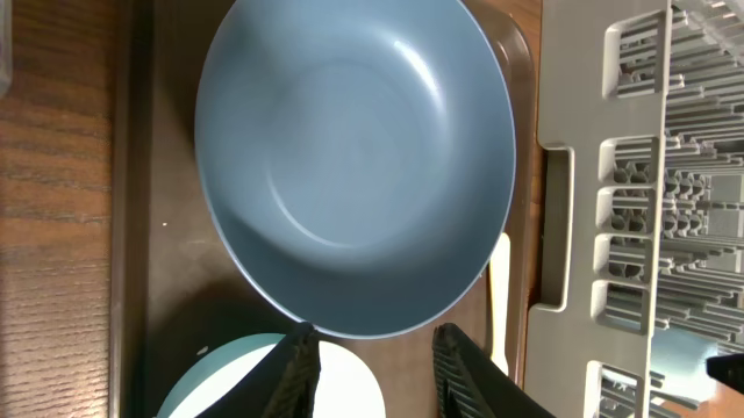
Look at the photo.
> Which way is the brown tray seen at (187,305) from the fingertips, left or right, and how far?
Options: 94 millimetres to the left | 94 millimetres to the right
94 millimetres to the left
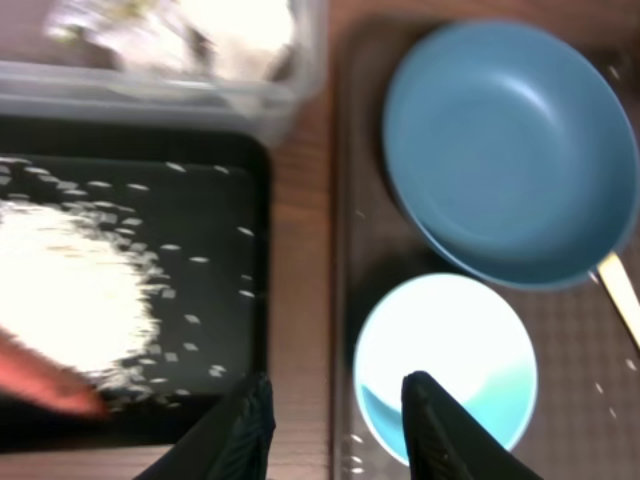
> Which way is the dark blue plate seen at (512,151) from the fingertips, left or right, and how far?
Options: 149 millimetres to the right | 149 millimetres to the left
149 millimetres to the right
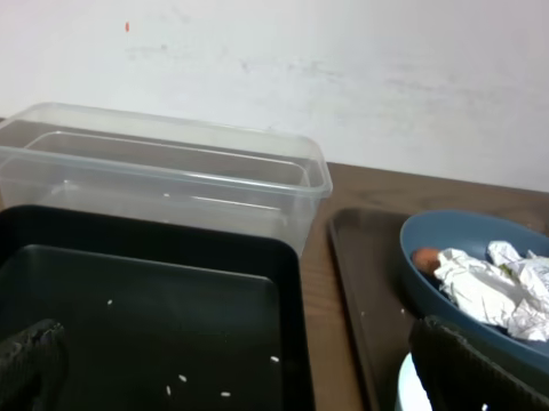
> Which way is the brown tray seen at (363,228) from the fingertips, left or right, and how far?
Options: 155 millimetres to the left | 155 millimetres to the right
155 millimetres to the right
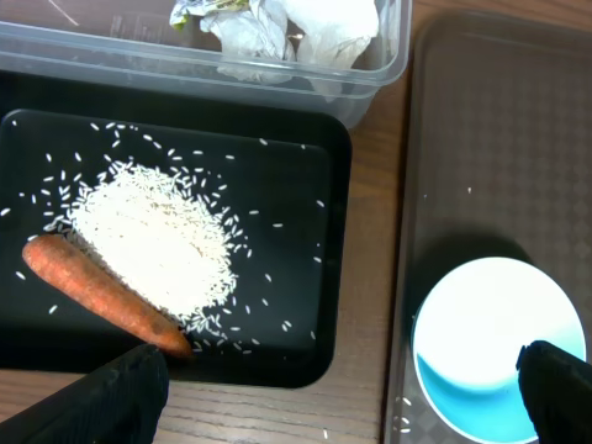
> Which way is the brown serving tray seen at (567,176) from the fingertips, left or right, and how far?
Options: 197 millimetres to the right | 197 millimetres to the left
197 millimetres to the right
